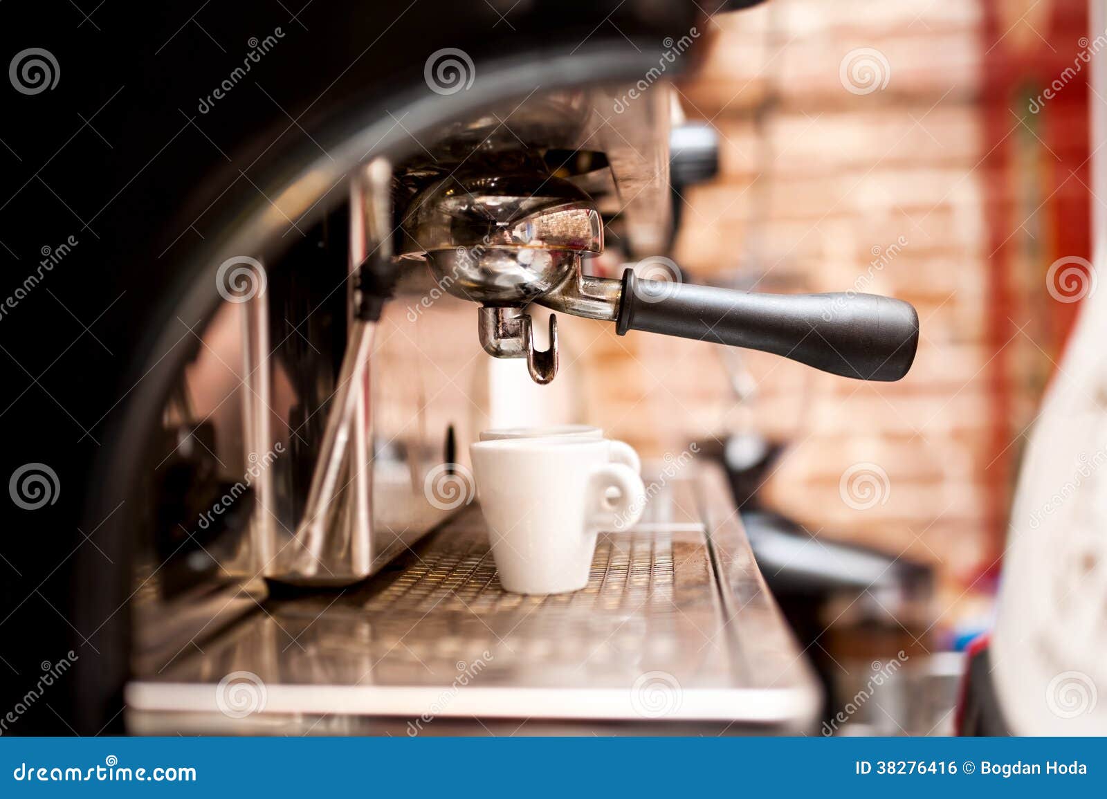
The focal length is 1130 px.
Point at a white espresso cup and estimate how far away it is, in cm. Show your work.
Location: (551, 507)
Edge pixels: (496, 566), (611, 443)
Apparent size = sqrt((611 - 496)^2 + (566 - 443)^2) = 168 px
Real size: about 7.4 cm
Distance = focal length * real size / apparent size = 1130 * 7.4 / 168 = 49.8 cm
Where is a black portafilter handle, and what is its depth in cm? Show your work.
Location: (782, 324)
Edge pixels: (620, 300), (917, 344)
Apparent size = sqrt((917 - 620)^2 + (344 - 300)^2) = 300 px
Real size: about 11.8 cm
Distance = focal length * real size / apparent size = 1130 * 11.8 / 300 = 44.4 cm
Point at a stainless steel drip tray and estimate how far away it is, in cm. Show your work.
Location: (508, 644)
Edge pixels: (132, 683), (780, 616)
Apparent size = sqrt((780 - 132)^2 + (683 - 616)^2) = 651 px
Real size: about 25.4 cm
Distance = focal length * real size / apparent size = 1130 * 25.4 / 651 = 44.1 cm
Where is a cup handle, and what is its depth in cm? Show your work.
Location: (618, 503)
Edge pixels: (607, 528), (620, 442)
Apparent size = sqrt((620 - 607)^2 + (528 - 442)^2) = 87 px
Real size: about 3.8 cm
Distance = focal length * real size / apparent size = 1130 * 3.8 / 87 = 49.4 cm
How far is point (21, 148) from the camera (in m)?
0.482
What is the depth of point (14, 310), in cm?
47.6
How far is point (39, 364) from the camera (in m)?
0.475
